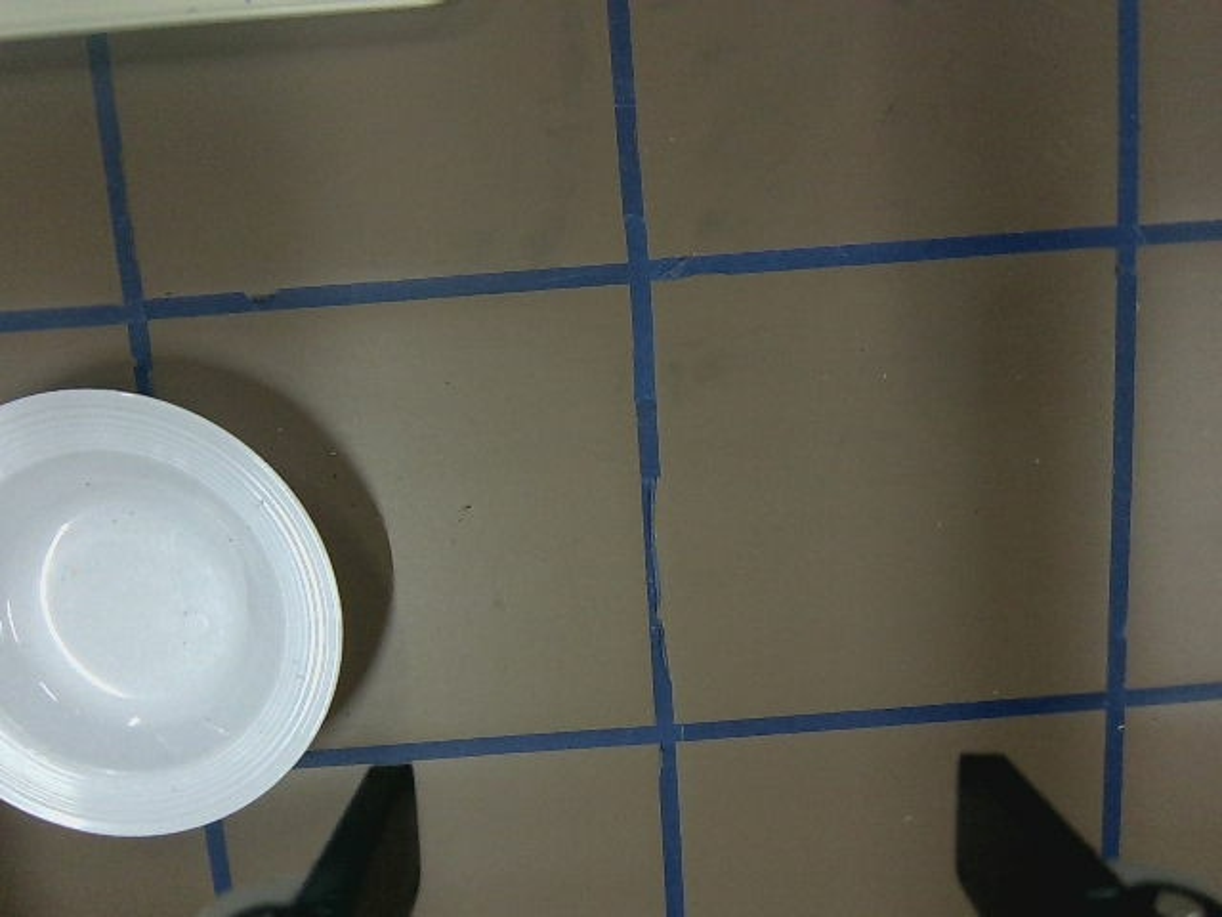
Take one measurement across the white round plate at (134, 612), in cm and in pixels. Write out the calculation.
True size ≈ 21.3 cm
Edges: (171, 405), (171, 831)
Size in the image = 831 - 405 = 426 px
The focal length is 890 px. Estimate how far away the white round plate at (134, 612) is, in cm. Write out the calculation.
Distance = focal length · true size / size in the image = 890 · 21.3 / 426 = 44.5 cm
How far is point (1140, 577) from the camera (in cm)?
45.9
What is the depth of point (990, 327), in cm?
43.8
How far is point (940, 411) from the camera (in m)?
0.44
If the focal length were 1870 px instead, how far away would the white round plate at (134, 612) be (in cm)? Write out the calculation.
Distance = focal length · true size / size in the image = 1870 · 21.3 / 426 = 93.5 cm
